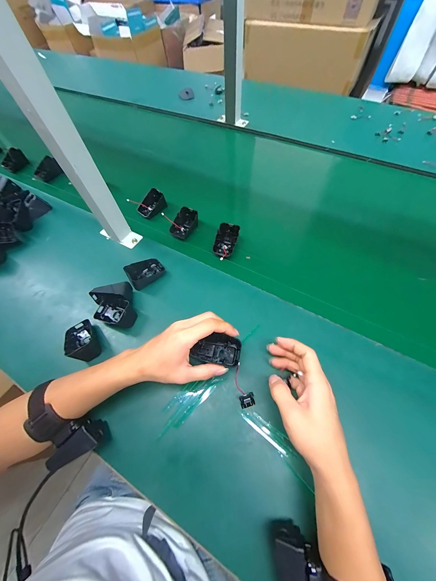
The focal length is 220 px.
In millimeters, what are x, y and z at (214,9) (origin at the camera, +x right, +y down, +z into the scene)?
(-25, -1843, 1452)

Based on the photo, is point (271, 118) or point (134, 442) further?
point (271, 118)

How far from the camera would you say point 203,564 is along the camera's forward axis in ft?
1.117

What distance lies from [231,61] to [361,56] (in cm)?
69.5

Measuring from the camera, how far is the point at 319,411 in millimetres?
232

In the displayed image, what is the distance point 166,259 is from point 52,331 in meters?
0.246

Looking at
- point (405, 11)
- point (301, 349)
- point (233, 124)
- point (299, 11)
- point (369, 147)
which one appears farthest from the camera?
point (299, 11)

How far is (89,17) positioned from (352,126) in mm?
1600

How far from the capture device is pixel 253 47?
1062mm

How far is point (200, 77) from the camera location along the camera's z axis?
0.918 meters

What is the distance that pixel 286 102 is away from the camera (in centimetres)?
78.9

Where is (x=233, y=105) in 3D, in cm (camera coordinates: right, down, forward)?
(4.9, -58.2, 69.5)

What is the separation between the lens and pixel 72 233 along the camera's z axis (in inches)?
20.67

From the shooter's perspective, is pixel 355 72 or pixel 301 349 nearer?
pixel 301 349

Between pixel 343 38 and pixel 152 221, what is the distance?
1.140 m

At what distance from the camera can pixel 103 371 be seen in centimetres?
29.4

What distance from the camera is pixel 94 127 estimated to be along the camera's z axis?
2.611ft

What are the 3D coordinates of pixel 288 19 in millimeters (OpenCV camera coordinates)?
(312, -1201, 980)

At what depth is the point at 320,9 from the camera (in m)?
0.888

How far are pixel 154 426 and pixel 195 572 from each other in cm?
21.5

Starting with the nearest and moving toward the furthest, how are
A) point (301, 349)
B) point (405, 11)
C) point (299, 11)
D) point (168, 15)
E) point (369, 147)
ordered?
point (301, 349), point (369, 147), point (405, 11), point (299, 11), point (168, 15)

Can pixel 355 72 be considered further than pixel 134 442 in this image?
Yes

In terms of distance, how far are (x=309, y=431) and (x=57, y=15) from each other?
2.207 m
